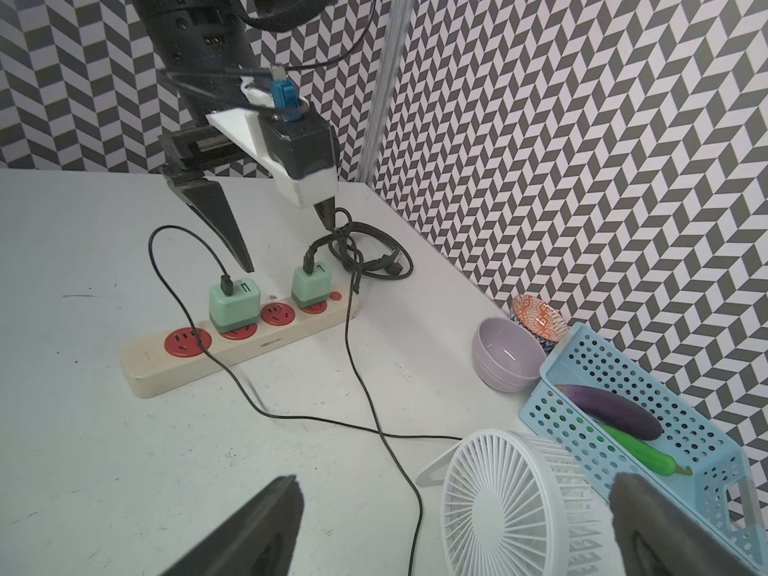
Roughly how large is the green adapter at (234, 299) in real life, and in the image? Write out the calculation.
Real size ≈ 5.1 cm
Edges: (233, 280), (237, 329)
Size in pixels = √((237 − 233)² + (329 − 280)²) = 49 px
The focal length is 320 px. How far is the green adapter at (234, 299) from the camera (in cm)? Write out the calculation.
Distance from the camera = focal length × real size / size in pixels = 320 × 5.1 / 49 = 33.3 cm
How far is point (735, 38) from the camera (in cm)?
39.2
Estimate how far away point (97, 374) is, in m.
0.296
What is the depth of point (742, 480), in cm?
43.0
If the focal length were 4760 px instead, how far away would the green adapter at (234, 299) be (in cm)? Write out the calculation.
Distance from the camera = focal length × real size / size in pixels = 4760 × 5.1 / 49 = 495.4 cm
